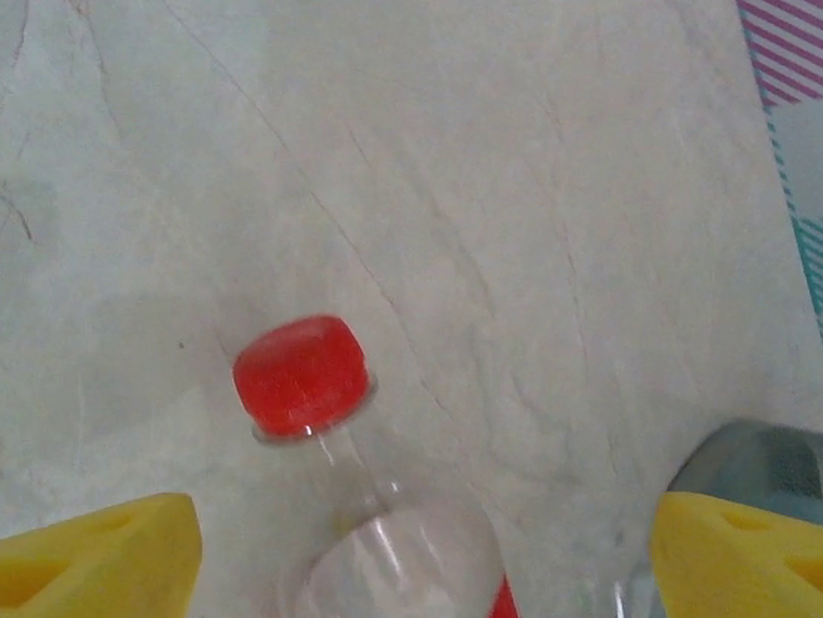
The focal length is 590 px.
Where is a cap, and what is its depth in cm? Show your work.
Position in the image: (301, 378)
Edge pixels: (244, 406), (360, 349)
Apparent size = sqrt((360 - 244)**2 + (406 - 349)**2) = 129 px
True size ~ 2.9 cm
Depth = focal length * true size / apparent size = 590 * 2.9 / 129 = 13.3 cm
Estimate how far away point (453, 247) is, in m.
0.207
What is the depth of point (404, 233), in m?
0.194
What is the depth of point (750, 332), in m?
0.353
